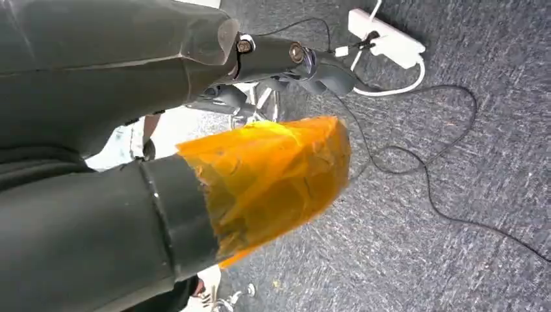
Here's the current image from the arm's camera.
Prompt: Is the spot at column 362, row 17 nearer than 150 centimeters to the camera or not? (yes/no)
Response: Yes.

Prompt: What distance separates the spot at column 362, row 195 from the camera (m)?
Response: Roughly 0.688 meters from the viewpoint.

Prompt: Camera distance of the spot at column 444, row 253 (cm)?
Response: 52.8 centimeters.

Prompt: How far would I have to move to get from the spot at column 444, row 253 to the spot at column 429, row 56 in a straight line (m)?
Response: approx 0.394 meters

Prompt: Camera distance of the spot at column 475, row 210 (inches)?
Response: Approximately 19.4 inches.

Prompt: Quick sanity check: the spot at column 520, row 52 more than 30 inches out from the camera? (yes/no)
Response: No.

